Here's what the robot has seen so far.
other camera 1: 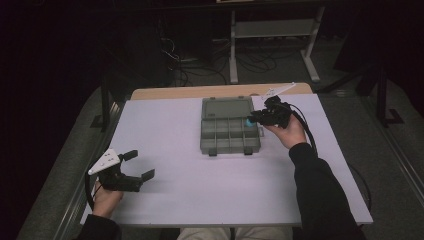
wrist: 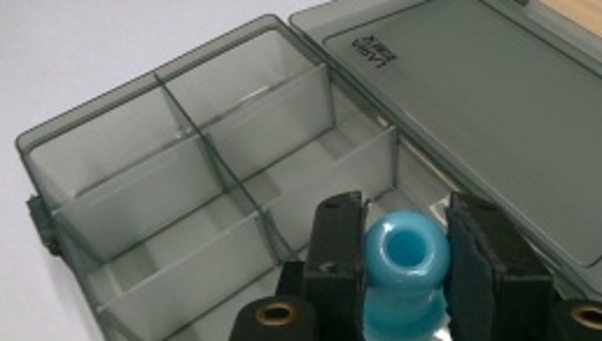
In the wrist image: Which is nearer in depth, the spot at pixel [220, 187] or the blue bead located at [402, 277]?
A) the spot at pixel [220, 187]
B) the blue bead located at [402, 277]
B

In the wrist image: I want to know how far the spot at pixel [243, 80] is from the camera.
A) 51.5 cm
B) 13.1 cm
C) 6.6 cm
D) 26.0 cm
D

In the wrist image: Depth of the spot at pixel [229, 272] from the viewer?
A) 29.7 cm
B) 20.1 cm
B

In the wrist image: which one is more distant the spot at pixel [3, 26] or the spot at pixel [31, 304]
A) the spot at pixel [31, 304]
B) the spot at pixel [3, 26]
B

